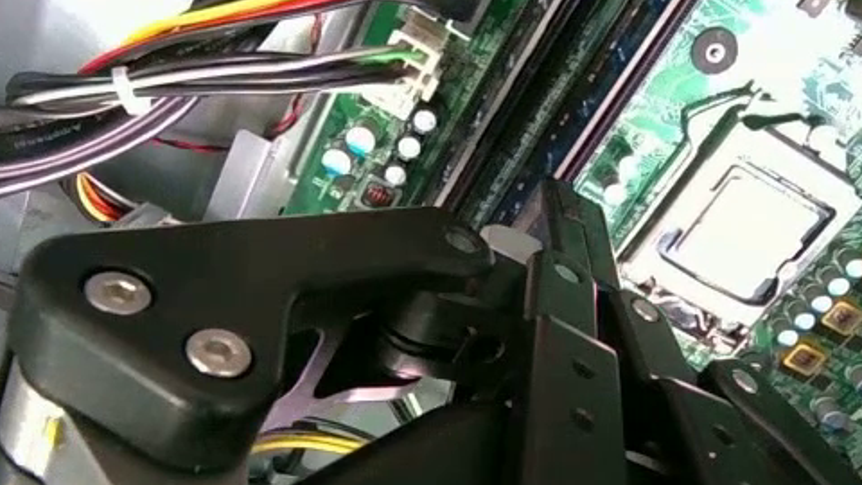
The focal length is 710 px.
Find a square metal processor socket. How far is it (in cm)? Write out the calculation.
Location: (746, 216)
Edges: (684, 300), (800, 147)
Span in pixels = sqrt((800 - 684)^2 + (300 - 147)^2) = 192 px
Actual span ≈ 5.5 cm
Depth = focal length * actual span / span in pixels = 710 * 5.5 / 192 = 20.3 cm
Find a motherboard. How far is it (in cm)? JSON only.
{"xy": [798, 61], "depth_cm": 18.5}
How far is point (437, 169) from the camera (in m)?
0.19
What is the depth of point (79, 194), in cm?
17.8
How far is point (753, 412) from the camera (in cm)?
11.2
